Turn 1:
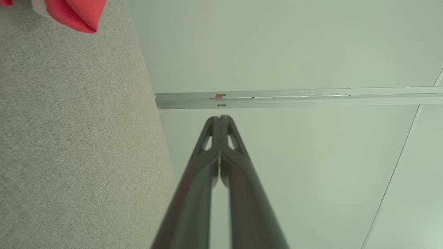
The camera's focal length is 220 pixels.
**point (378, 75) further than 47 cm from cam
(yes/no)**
yes

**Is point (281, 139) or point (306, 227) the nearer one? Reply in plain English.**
Between point (306, 227) and point (281, 139), the nearer to the camera turns out to be point (281, 139).

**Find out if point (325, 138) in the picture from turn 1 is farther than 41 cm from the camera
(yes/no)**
yes

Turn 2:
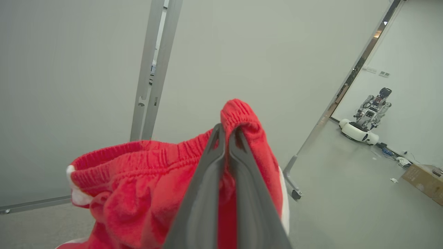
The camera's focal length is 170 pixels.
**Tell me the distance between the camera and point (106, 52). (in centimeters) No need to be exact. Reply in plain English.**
Point (106, 52) sits 45 cm from the camera.

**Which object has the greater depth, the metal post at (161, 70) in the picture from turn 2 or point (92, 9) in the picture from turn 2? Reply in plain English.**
Of the metal post at (161, 70) in the picture from turn 2 and point (92, 9) in the picture from turn 2, the one sitting further away is the metal post at (161, 70) in the picture from turn 2.

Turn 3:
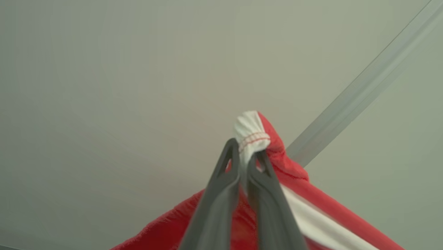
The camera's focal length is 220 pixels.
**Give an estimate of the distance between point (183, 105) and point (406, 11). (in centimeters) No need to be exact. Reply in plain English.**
In the real scene, point (183, 105) and point (406, 11) are separated by 39 cm, point to point.

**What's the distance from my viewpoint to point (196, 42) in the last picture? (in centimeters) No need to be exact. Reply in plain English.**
From where the picture was taken, point (196, 42) in the last picture is about 30 cm away.

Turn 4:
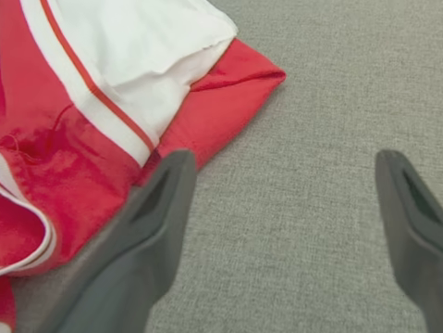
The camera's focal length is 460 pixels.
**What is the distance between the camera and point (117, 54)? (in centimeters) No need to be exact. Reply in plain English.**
Measured from the camera, point (117, 54) is 24 cm away.

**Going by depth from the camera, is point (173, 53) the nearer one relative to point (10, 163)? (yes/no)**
no

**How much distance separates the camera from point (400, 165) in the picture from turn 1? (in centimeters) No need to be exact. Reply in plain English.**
In camera coordinates, point (400, 165) in the picture from turn 1 has a depth of 90 cm.

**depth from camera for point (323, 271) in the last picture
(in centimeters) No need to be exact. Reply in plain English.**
Seen from the camera, point (323, 271) in the last picture lies at a depth of 19 cm.

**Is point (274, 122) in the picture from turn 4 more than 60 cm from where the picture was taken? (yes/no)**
no

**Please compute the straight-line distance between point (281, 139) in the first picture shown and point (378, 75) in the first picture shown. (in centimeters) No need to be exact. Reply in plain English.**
Taking depth into account, point (281, 139) in the first picture shown and point (378, 75) in the first picture shown are 40 cm apart.

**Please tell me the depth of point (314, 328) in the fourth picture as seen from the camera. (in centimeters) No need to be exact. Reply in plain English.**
Measured from the camera, point (314, 328) in the fourth picture is 18 cm away.

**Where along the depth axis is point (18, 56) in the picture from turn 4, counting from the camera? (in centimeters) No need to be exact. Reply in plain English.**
As far as I can tell, point (18, 56) in the picture from turn 4 is 23 cm from the camera.

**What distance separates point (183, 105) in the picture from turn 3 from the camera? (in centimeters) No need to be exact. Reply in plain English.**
Measured from the camera, point (183, 105) in the picture from turn 3 is 34 cm away.

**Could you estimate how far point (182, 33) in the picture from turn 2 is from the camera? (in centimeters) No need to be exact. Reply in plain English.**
Relative to the camera, point (182, 33) in the picture from turn 2 sits at a depth of 52 cm.

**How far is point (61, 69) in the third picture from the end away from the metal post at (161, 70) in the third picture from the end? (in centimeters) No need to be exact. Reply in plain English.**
The segment joining point (61, 69) in the third picture from the end and the metal post at (161, 70) in the third picture from the end has a length of 26 cm.

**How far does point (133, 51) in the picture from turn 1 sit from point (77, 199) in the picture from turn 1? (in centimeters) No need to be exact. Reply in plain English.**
A string stretched from point (77, 199) in the picture from turn 1 to point (133, 51) in the picture from turn 1 would measure 23 cm.

